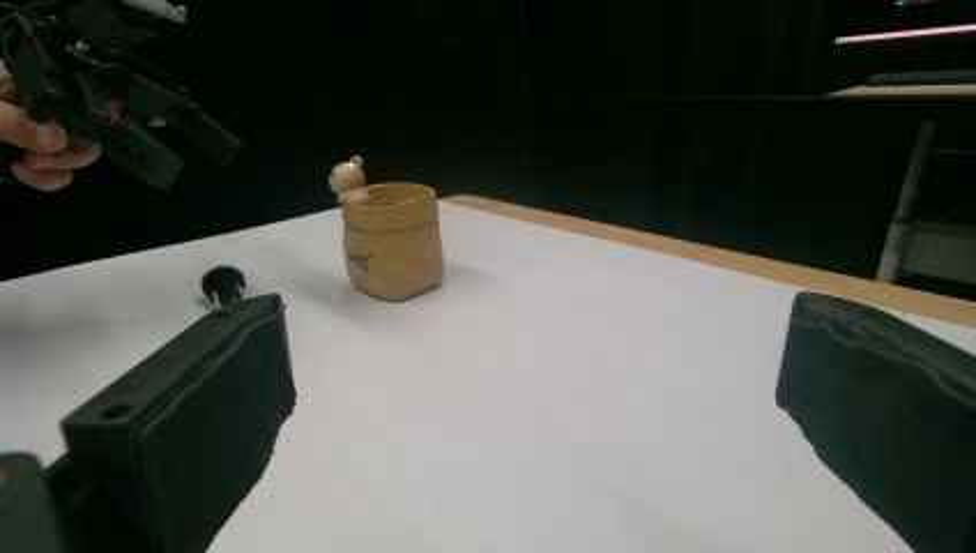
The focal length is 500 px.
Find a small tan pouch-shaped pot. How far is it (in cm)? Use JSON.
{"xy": [392, 233], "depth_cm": 37.0}
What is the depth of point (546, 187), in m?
1.649
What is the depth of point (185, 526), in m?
0.062
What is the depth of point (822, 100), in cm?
94.3
